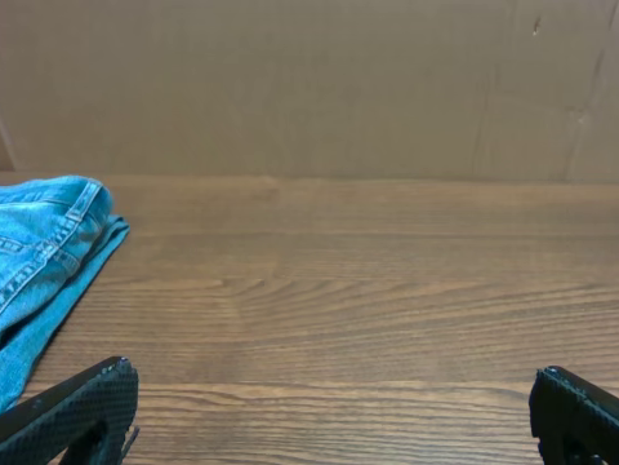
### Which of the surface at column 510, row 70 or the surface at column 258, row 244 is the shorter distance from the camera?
Looking at the surface at column 510, row 70 and the surface at column 258, row 244, the camera sits closer to the surface at column 258, row 244.

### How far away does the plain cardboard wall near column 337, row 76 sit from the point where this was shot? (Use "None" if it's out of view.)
The camera sees the plain cardboard wall near column 337, row 76 at a depth of 554 mm.

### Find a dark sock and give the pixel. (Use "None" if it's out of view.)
None

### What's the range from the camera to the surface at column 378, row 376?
The distance between the camera and the surface at column 378, row 376 comes out to 304 mm.

